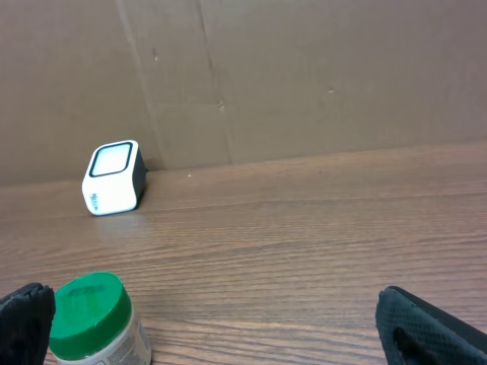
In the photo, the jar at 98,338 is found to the left of the gripper.
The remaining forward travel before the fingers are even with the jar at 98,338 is 94 mm.
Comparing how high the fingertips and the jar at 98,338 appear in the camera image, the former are higher.
